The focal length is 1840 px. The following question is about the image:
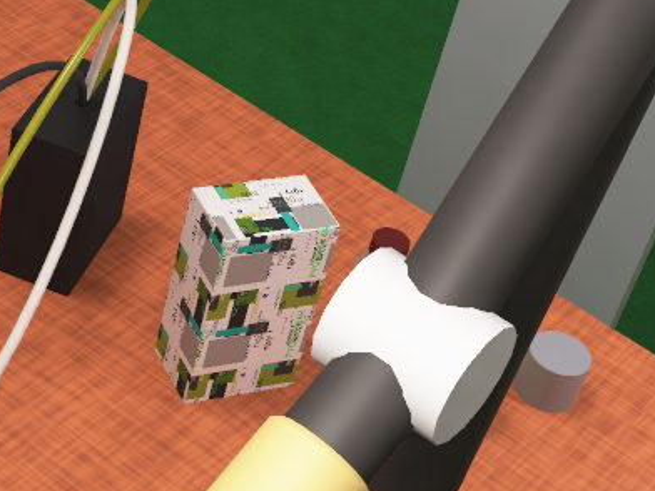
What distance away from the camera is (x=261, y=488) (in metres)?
0.845

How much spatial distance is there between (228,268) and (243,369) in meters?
0.115

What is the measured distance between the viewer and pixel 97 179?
1407 millimetres

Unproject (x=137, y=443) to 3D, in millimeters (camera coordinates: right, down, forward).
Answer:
(-140, 146, 1351)

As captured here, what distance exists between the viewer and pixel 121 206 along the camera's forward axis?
5.009ft

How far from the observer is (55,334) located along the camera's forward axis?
1.419 metres

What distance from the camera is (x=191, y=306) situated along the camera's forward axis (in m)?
1.359

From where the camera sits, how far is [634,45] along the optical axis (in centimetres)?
88.7

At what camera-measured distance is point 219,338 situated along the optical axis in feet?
4.461

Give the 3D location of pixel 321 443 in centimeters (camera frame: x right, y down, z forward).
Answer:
(-0.3, 9.2, 85.2)

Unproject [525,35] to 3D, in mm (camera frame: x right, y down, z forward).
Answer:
(270, -287, 2560)

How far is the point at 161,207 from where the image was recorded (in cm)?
157.1

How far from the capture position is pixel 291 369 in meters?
1.423
